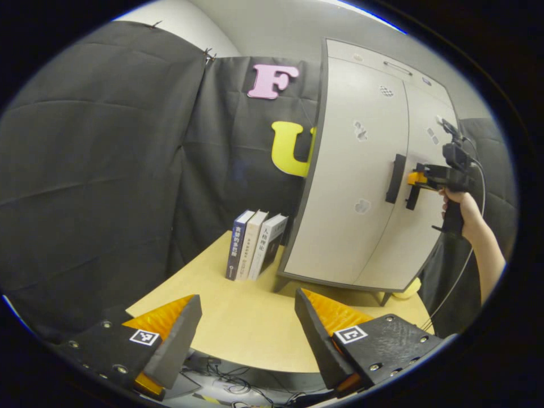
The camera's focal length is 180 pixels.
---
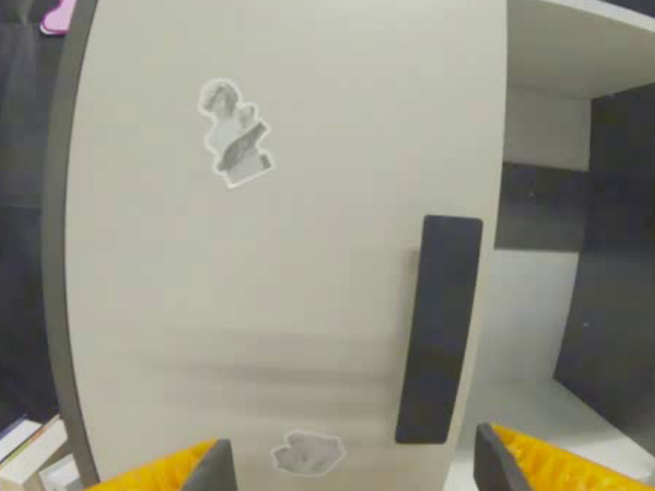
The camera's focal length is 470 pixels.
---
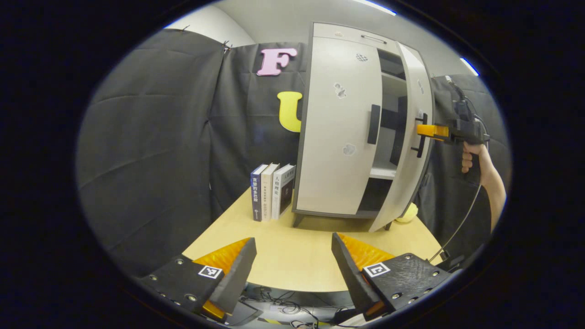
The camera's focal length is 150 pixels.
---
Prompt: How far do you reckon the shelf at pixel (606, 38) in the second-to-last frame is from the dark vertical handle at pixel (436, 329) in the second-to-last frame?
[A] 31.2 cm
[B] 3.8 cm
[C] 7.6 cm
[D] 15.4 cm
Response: [A]

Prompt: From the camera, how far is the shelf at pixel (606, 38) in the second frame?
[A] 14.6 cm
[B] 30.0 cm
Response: [B]

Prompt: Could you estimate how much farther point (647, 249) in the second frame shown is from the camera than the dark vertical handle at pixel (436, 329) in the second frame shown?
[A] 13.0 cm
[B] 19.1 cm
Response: [B]

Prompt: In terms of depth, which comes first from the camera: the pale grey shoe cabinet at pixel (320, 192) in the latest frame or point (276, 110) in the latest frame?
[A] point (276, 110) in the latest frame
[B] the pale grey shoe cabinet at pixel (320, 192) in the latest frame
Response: [B]

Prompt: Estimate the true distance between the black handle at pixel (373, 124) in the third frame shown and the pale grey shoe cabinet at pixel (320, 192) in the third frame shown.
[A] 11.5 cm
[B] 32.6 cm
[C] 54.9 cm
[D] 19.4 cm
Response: [B]

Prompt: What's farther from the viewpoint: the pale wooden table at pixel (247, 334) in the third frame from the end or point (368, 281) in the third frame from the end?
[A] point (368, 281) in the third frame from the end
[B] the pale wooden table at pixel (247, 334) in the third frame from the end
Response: [A]

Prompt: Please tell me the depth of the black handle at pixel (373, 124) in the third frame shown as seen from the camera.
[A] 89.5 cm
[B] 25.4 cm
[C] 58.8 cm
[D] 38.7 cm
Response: [D]

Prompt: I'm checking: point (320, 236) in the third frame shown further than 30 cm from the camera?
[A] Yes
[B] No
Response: [A]

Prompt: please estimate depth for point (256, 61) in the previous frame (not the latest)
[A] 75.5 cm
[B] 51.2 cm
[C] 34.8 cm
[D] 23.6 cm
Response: [D]

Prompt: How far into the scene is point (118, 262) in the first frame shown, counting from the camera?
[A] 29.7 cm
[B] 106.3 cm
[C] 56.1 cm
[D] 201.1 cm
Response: [C]

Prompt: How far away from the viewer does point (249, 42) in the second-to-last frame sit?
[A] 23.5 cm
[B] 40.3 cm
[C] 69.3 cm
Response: [A]

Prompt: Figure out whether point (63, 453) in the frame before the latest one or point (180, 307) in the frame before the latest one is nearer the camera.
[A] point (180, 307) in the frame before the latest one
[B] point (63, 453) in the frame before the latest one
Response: [A]

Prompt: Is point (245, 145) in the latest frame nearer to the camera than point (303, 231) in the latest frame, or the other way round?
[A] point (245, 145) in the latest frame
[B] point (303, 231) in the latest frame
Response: [B]

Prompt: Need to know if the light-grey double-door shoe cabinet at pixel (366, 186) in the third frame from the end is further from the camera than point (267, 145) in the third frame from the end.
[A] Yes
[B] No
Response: [B]

